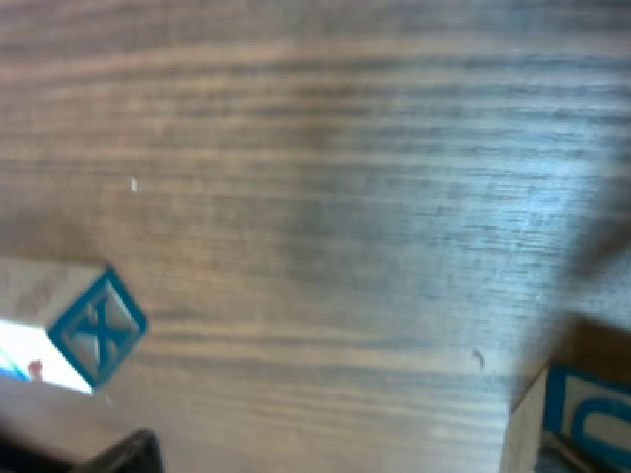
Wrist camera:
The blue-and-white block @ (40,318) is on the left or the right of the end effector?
For the blue-and-white block @ (40,318), it's left.

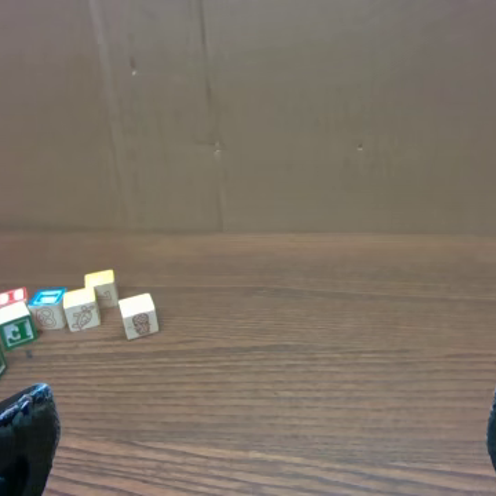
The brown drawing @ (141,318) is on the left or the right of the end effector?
For the brown drawing @ (141,318), it's left.

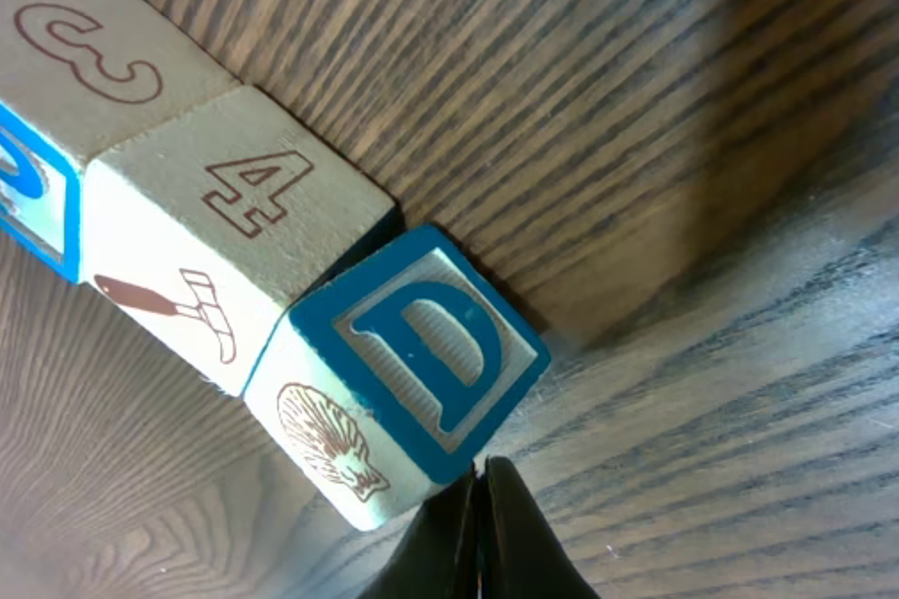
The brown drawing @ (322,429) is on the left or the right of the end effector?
For the brown drawing @ (322,429), it's left.

